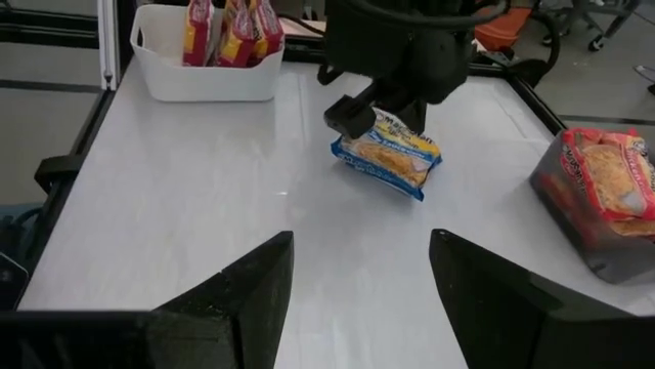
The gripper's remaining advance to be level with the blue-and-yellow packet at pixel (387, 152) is 302 millimetres.
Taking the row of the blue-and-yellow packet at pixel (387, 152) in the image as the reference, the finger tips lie below it.
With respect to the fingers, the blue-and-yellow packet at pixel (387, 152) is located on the right.
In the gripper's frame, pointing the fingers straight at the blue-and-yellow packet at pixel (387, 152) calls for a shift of 60 millimetres to the right and 49 millimetres down.
